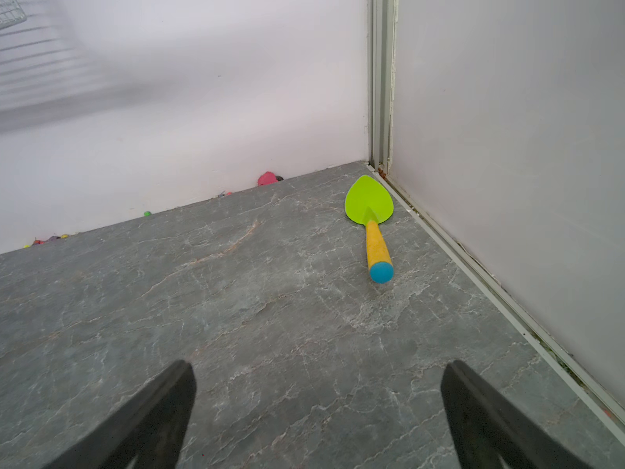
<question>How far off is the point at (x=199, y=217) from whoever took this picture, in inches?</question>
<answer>~17.7 in.</answer>
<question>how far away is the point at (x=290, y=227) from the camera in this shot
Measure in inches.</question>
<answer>~15.5 in.</answer>
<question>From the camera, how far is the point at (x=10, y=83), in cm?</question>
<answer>~34.4 cm.</answer>
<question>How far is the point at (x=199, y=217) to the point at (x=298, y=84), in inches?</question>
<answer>~10.5 in.</answer>
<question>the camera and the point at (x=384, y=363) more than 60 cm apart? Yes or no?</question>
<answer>No.</answer>
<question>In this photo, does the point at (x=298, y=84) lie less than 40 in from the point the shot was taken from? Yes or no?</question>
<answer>Yes.</answer>
